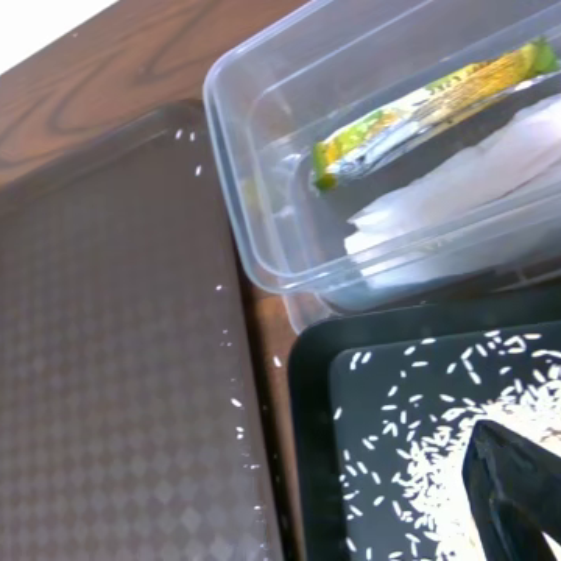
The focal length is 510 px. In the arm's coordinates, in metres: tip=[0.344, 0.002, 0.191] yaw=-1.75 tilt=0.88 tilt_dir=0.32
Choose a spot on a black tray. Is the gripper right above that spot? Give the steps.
Black tray: pixel (550, 312)
Spot straight below the gripper: (400, 452)
Offset right in the picture ≈ 0.075 m
Offset up in the picture ≈ 0.064 m
Picture right, in the arm's axes = (cos(yaw), sin(yaw)) = (cos(-1.75), sin(-1.75)) = (-0.178, -0.984)
Picture up, in the arm's axes = (-sin(yaw), cos(yaw)) = (0.984, -0.178)
Move = offset right · picture right + offset up · picture up = 0.075 · (-0.178, -0.984) + 0.064 · (0.984, -0.178) = (0.050, -0.085) m
Goal = tip + move = (0.344, 0.002) + (0.050, -0.085) = (0.394, -0.083) m
Distance to move = √(0.050² + (-0.085)²) = 0.099 m
Lined up (within 0.02 m)? 0.099 ≥ 0.02, so no
